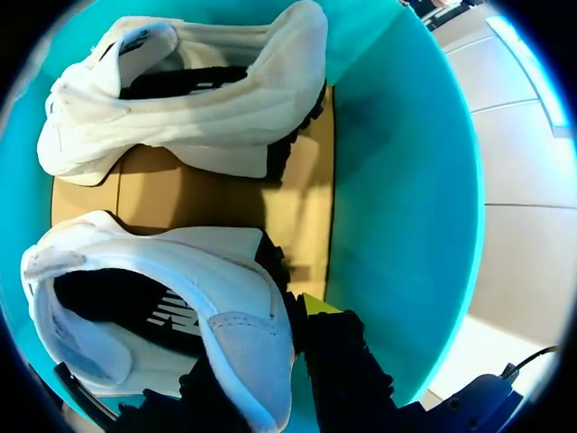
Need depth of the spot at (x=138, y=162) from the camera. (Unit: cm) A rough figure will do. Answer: 13 cm
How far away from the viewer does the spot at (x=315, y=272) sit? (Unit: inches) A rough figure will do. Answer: 7 in
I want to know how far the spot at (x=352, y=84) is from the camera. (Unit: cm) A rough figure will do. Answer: 14 cm
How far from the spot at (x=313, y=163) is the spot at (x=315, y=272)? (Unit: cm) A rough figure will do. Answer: 10 cm
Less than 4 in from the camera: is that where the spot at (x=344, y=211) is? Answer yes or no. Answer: no
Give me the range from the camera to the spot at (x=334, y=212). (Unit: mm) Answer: 172 mm
